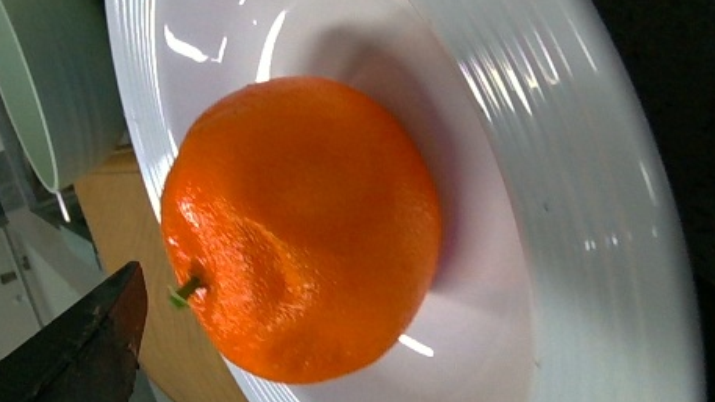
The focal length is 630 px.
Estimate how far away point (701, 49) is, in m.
0.097
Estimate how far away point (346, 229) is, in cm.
12.6
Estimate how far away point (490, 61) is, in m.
0.090
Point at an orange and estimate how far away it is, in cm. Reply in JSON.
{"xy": [302, 210], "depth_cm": 12.6}
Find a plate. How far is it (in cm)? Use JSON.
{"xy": [571, 296], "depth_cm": 9.2}
